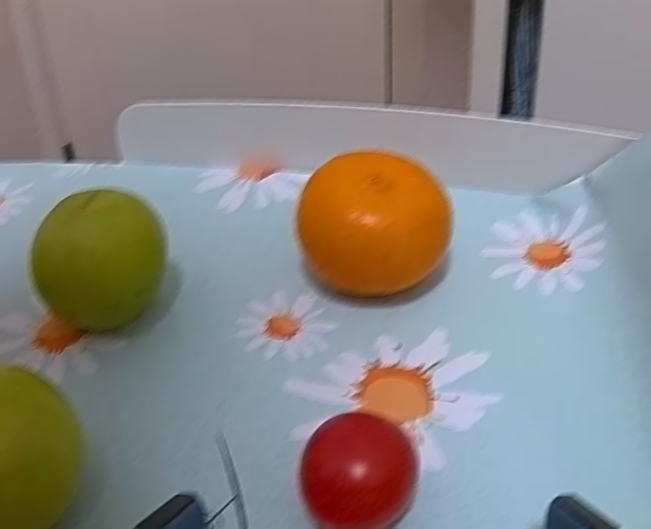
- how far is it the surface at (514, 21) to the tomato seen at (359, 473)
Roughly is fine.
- 27 cm.
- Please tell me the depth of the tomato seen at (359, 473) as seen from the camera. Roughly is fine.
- 16 cm.
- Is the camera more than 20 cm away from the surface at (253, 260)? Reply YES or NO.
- YES.
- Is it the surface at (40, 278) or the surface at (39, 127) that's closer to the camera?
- The surface at (40, 278).
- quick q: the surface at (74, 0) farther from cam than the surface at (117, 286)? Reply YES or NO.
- YES.
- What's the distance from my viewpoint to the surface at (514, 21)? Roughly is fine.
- 33 cm.
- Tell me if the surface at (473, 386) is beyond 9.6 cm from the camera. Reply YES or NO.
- YES.
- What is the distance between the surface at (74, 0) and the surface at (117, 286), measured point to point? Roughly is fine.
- 125 cm.
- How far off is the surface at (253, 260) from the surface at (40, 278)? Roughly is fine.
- 9 cm.
